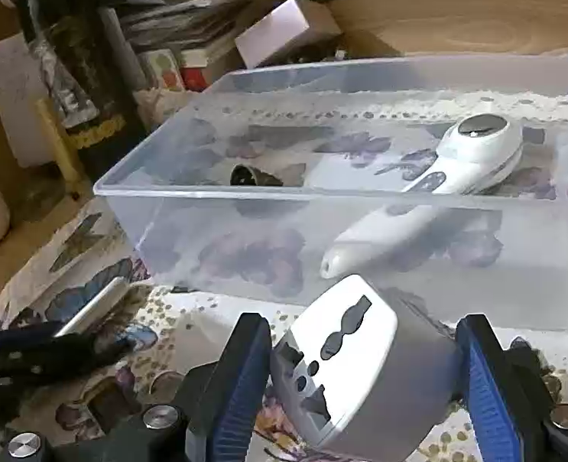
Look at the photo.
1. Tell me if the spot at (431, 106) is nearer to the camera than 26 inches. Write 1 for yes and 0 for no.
1
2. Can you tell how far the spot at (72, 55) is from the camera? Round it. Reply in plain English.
14 inches from the camera.
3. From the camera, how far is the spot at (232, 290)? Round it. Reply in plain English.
It's 10 inches away.
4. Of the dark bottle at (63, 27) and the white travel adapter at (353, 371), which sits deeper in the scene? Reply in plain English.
Farther: the dark bottle
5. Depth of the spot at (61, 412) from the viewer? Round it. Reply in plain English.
Roughly 9 inches.
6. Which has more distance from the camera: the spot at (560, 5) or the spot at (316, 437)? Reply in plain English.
The spot at (560, 5) is more distant.
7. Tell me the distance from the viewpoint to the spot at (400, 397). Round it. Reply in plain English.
It's about 4 inches away.
